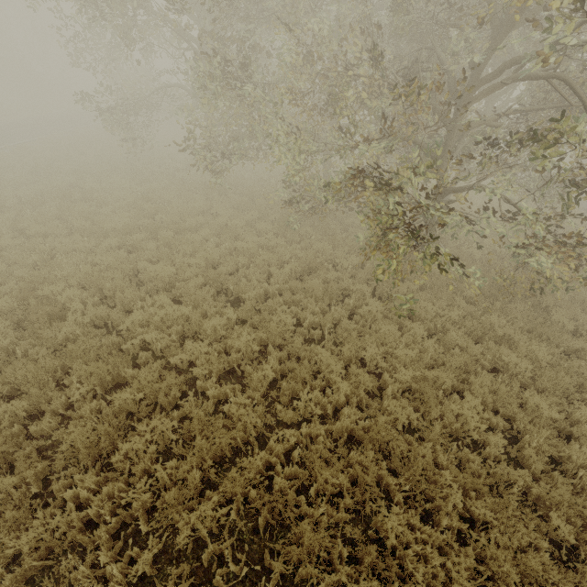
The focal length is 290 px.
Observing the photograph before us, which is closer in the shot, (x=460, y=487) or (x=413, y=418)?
(x=460, y=487)

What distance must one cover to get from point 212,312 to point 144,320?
1560 mm

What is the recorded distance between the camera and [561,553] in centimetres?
418

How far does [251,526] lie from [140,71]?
33.5 meters

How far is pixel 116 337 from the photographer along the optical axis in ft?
22.8

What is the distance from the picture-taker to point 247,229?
36.7ft

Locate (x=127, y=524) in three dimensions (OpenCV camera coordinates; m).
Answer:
(-2.38, 3.31, 4.21)

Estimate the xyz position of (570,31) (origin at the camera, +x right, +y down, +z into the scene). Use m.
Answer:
(3.55, -3.36, 3.77)

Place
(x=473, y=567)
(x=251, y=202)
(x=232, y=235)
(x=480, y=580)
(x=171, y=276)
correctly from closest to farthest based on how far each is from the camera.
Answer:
(x=480, y=580)
(x=473, y=567)
(x=171, y=276)
(x=232, y=235)
(x=251, y=202)

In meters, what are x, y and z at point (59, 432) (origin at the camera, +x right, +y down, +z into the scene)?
(-4.07, 2.41, 5.10)

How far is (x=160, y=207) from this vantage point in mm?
12406

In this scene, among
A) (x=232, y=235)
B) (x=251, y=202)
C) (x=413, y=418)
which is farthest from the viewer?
(x=251, y=202)

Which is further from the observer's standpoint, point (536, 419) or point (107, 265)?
point (107, 265)

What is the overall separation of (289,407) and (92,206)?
1160 cm

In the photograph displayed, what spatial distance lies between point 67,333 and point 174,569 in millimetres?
5248

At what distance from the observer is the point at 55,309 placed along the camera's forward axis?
269 inches

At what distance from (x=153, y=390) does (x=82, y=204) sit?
10183 mm

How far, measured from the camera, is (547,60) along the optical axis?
14.1 feet

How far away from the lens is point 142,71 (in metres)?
25.5

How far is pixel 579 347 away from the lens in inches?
278

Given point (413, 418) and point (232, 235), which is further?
point (232, 235)

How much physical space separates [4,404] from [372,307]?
7.52 m

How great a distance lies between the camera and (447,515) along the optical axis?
4.43 meters
